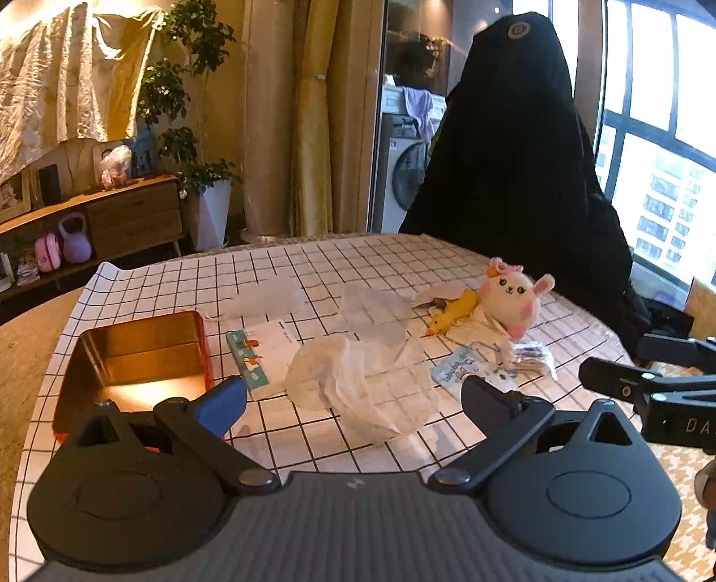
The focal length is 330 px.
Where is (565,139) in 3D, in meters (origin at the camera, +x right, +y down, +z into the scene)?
(0.525, -0.392, 0.643)

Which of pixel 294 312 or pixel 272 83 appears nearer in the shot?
pixel 294 312

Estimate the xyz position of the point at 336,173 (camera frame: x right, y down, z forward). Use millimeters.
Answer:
(-102, -680, 1758)

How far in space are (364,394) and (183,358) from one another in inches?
10.03

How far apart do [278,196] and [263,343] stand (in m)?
1.57

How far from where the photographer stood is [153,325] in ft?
1.26

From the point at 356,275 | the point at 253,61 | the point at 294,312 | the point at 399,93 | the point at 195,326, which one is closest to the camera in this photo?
the point at 195,326

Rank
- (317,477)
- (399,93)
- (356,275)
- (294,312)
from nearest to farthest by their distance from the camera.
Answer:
(317,477), (294,312), (356,275), (399,93)

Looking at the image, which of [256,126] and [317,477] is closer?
[317,477]

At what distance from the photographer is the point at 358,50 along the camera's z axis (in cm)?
137.7

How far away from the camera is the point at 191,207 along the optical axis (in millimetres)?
1622

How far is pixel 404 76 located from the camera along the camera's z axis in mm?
1866

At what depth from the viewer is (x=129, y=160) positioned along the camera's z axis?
4.462 feet

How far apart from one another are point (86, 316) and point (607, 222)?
46.33 inches

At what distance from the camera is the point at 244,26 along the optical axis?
1.30m

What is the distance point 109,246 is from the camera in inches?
53.88

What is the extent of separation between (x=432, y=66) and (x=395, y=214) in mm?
1357

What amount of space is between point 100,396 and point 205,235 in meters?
1.57

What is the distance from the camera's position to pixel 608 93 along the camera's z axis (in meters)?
0.74

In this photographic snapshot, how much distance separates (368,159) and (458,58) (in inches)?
56.04

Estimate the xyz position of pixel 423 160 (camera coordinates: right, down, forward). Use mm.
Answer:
(446, -891, 2028)

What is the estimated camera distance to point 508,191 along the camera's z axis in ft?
2.44

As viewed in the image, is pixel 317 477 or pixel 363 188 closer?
pixel 317 477
